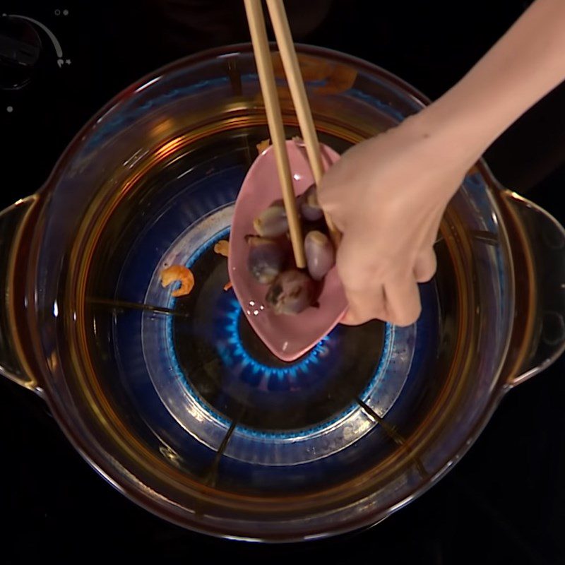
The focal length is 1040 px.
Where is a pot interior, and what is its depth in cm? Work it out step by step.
Position in the image: (203, 345)
Edges: (87, 136), (415, 493)
Apparent size = √((415 - 87)² + (493 - 136)²) = 485 px
True size ≈ 23.4 cm
Depth = focal length × true size / apparent size = 1040 × 23.4 / 485 = 50.2 cm
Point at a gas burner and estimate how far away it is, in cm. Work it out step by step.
Position in the image: (258, 380)
Edges: (145, 312), (376, 422)
Apparent size = √((376 - 145)² + (422 - 312)²) = 256 px
True size ≈ 12.6 cm
Depth = focal length × true size / apparent size = 1040 × 12.6 / 256 = 51.2 cm
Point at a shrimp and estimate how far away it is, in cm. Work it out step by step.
Position in the image: (180, 277)
Edges: (163, 269), (192, 288)
Apparent size = √((192 - 163)² + (288 - 269)²) = 35 px
True size ≈ 1.7 cm
Depth = focal length × true size / apparent size = 1040 × 1.7 / 35 = 50.5 cm
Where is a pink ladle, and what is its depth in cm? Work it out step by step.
Position in the image: (253, 292)
Edges: (266, 150), (292, 360)
Apparent size = √((292 - 266)² + (360 - 150)²) = 212 px
True size ≈ 9.5 cm
Depth = focal length × true size / apparent size = 1040 × 9.5 / 212 = 46.6 cm
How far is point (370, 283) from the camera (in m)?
0.390
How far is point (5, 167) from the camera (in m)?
0.503
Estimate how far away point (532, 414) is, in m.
0.500
